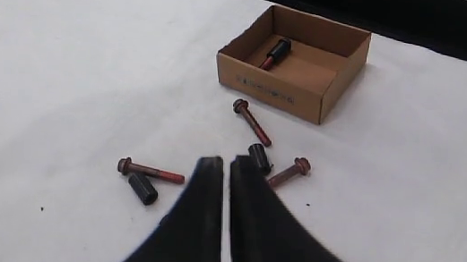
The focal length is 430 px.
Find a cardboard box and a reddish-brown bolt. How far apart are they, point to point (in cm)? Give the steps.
Cardboard box: pixel (317, 43), depth ≈ 62.2 cm
Reddish-brown bolt: pixel (125, 166), depth ≈ 47.5 cm
Difference in the image plane ≈ 28.0 cm
Depth difference = 62.2 - 47.5 = 14.7 cm
Straight-line distance = sqrt(difference in the image plane^2 + depth difference^2) = sqrt(28.0^2 + 14.7^2) = 31.6 cm
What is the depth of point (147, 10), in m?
0.730
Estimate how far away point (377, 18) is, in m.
0.707
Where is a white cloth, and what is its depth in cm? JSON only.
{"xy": [84, 70], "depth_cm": 61.9}
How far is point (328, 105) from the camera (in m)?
0.519
